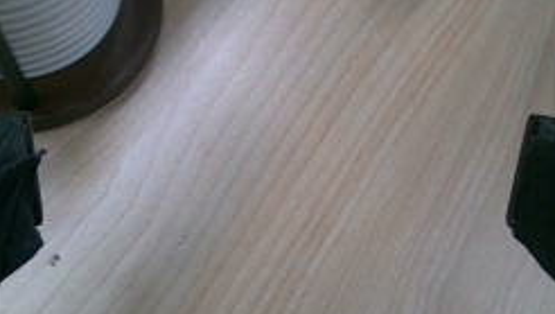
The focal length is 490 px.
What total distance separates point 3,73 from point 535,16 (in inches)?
9.04

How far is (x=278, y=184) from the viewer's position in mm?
184

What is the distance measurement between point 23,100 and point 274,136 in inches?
3.58

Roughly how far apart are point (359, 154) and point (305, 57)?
0.046 m

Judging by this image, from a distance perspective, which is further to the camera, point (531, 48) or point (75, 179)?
point (531, 48)

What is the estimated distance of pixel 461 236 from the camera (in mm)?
193

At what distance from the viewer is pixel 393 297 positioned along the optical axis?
0.590ft

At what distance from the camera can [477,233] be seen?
19.5 cm

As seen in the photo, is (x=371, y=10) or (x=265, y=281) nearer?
(x=265, y=281)

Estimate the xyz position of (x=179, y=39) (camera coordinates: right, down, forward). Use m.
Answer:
(-0.040, -0.048, 0.195)

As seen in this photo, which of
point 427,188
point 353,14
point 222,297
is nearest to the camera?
point 222,297

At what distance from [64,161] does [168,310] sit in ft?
0.209

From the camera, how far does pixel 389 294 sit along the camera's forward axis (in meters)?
0.180

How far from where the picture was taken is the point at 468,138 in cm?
20.8

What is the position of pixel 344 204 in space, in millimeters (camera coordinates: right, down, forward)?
(24, 17, 187)

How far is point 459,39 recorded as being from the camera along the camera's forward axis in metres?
0.224

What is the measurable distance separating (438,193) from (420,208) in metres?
0.010

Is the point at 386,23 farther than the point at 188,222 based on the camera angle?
Yes

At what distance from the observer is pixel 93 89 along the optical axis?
0.555 feet

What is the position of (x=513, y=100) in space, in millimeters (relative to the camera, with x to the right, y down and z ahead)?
(100, -24, 219)

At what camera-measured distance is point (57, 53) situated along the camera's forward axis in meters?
0.159

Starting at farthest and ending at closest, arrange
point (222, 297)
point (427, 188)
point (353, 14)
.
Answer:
point (353, 14), point (427, 188), point (222, 297)

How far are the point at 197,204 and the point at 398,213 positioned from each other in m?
0.075
